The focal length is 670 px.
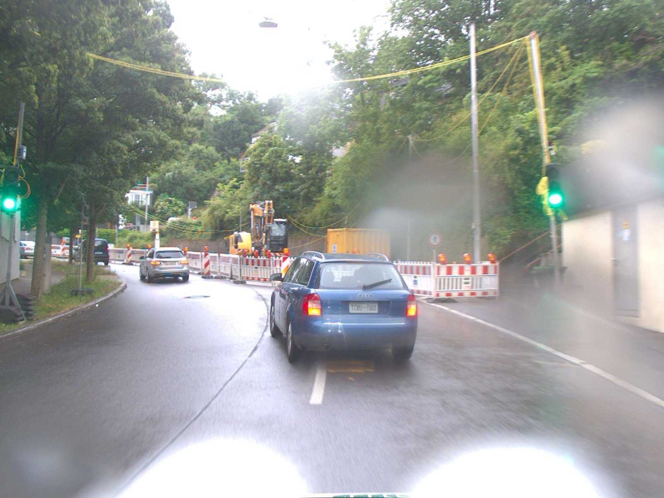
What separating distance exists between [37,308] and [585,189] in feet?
41.6

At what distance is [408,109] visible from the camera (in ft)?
116

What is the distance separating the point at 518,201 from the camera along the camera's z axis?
21824 mm

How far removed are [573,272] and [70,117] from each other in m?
13.0

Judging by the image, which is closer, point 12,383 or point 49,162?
point 12,383

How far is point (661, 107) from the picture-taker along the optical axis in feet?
75.7

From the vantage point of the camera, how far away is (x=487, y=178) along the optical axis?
72.2 ft

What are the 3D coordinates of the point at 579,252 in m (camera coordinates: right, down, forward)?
(5.63, 0.09, 15.10)

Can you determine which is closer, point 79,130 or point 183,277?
point 79,130

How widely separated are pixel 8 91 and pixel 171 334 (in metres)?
5.70

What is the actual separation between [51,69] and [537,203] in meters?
15.3

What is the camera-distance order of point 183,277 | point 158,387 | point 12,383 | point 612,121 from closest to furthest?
point 158,387
point 12,383
point 612,121
point 183,277

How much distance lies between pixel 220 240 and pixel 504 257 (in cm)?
3792

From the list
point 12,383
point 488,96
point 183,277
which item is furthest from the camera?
point 183,277

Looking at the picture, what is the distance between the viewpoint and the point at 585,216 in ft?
48.5

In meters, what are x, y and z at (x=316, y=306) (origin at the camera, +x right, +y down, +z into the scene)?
(-0.18, 0.63, 7.76)

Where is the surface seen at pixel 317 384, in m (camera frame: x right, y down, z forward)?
(-0.16, 1.45, 7.48)

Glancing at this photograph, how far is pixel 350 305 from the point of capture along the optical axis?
774 cm

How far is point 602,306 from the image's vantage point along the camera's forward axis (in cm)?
1392

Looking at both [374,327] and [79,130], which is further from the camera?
[79,130]

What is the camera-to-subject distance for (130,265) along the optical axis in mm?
49460

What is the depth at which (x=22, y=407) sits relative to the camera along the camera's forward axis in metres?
6.92

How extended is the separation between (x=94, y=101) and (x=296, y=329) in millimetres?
9324
